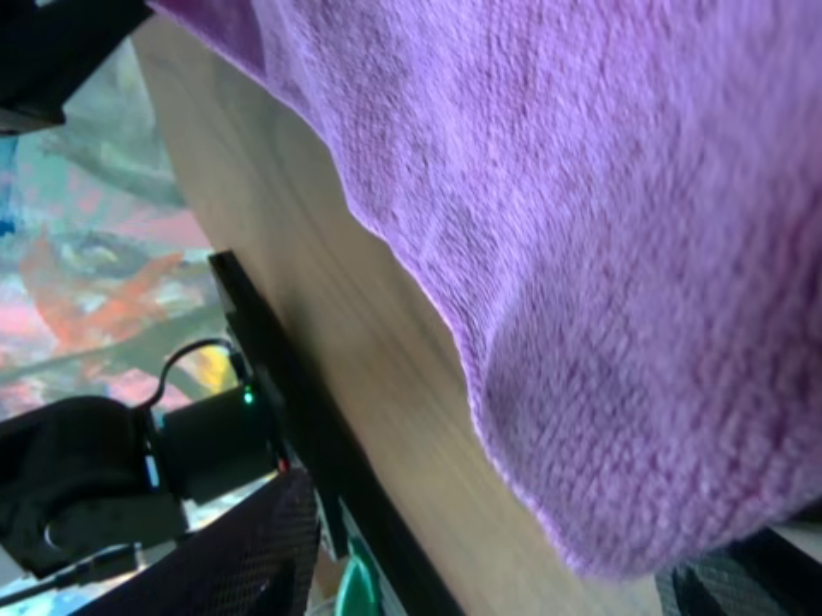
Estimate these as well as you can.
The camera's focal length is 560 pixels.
<question>Before approaching the purple cloth at (x=692, y=190), how far must I move horizontally and vertically to be lined up? In mm, please.</question>
<answer>25 right / 57 up</answer>
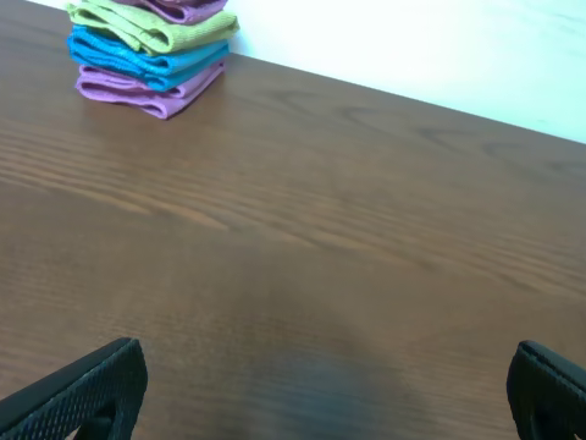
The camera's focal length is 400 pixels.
<question>Before approaching the purple cloth at (x=105, y=86), how far must I move horizontally and vertically to be lined up? In mm, please.</question>
<answer>222 left / 19 up</answer>
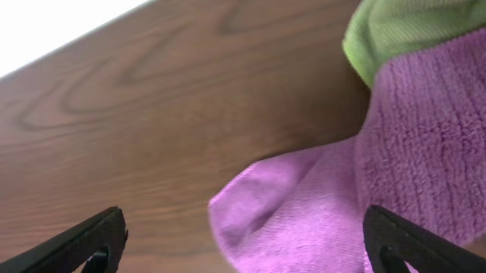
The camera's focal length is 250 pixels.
<question>Before approaching the purple cloth at (x=407, y=167), how far must I move horizontally and vertically to be lined up? In mm, please.</question>
<answer>89 right / 2 up</answer>
